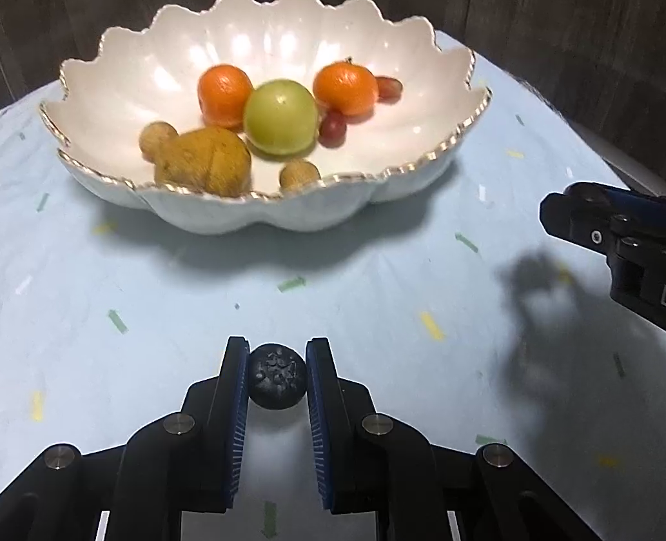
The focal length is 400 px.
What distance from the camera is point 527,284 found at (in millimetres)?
203

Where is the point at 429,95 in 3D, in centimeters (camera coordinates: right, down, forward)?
(7.1, -12.1, 25.5)

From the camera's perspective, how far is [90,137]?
0.656ft

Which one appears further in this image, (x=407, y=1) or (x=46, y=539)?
(x=407, y=1)

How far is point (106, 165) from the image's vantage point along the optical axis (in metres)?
0.20

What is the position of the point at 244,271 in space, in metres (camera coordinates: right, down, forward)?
(-0.045, 0.001, 0.198)

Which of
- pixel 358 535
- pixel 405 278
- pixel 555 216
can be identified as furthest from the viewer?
pixel 405 278

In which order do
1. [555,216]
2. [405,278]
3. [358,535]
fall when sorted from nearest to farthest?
1. [358,535]
2. [555,216]
3. [405,278]

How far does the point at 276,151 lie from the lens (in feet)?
0.75

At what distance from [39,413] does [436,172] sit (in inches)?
8.76

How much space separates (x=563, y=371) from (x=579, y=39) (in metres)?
0.39

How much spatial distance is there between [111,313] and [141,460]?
0.452 feet

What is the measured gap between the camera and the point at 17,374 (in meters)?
0.14

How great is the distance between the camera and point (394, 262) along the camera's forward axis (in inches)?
8.17

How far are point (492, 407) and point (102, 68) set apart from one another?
1.072 ft

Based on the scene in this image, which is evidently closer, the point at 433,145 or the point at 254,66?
the point at 433,145

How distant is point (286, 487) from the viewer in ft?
0.45

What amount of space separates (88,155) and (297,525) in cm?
20.9

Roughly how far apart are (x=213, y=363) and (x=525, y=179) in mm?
236

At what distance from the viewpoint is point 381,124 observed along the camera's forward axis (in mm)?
270

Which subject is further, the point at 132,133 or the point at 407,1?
the point at 407,1

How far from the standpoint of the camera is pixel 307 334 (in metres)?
0.18

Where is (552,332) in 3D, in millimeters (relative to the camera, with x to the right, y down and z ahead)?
(117, 33, 185)
